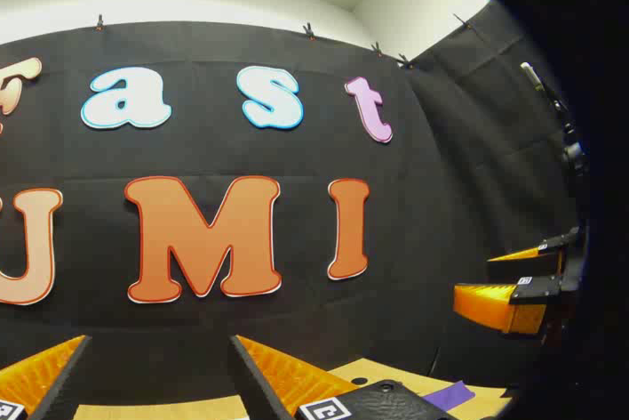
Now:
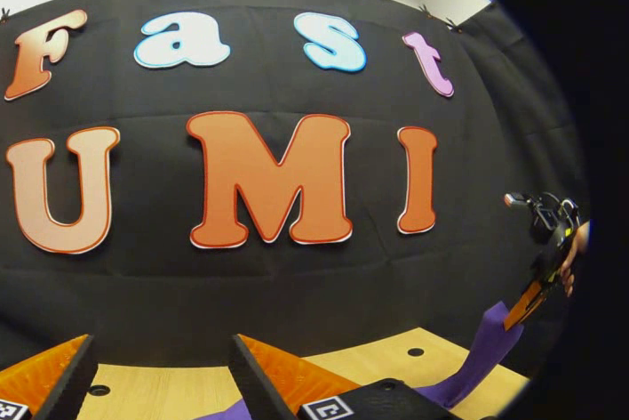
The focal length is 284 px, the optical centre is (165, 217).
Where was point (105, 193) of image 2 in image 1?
[48, 251]
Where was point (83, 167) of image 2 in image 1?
[28, 226]
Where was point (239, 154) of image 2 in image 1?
[172, 218]
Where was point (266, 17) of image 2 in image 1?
[211, 73]
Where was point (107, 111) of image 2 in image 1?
[52, 170]
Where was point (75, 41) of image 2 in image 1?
[27, 92]
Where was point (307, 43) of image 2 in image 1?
[247, 100]
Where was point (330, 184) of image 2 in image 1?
[258, 241]
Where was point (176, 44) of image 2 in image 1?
[121, 104]
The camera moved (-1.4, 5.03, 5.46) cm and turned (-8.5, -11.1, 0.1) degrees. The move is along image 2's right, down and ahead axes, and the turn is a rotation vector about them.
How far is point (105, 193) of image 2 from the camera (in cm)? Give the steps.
Same point in image 1: (48, 251)
Lens distortion: too large to triangulate
Depth ~ 61.3 cm
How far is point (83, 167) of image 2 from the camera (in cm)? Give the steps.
Same point in image 1: (28, 226)
Lens distortion: too large to triangulate
Depth ~ 61.5 cm
